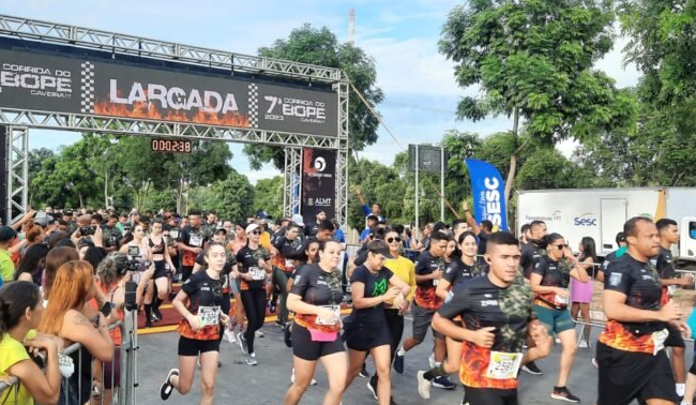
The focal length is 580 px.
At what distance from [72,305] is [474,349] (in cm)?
257

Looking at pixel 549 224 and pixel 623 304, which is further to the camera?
pixel 549 224

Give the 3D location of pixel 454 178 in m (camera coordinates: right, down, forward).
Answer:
(6.00, -1.37, 32.90)

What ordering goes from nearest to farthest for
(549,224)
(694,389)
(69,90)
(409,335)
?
(694,389)
(409,335)
(69,90)
(549,224)

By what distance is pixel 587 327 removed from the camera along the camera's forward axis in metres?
9.42

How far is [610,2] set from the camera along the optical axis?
71.0ft

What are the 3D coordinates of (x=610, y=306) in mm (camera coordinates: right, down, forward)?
(1950, 774, 4404)

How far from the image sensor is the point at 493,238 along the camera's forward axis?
13.3 ft

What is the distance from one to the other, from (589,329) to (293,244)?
4875 millimetres

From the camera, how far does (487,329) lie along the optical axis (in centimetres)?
378

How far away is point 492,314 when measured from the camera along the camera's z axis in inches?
152

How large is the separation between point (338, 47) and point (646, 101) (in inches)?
581

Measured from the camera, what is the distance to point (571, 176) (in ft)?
120

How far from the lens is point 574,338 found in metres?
6.57

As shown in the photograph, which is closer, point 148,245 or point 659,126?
point 148,245

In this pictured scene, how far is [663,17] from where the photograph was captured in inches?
608

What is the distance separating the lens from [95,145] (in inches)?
1770

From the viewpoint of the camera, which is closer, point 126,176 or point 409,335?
point 409,335

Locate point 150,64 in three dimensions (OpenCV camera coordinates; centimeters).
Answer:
(-531, -370, 1517)

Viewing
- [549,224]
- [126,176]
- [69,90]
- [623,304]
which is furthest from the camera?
[126,176]

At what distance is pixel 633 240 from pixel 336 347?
2.52 m

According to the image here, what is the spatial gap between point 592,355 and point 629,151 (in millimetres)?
31681

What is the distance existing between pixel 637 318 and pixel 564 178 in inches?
1331
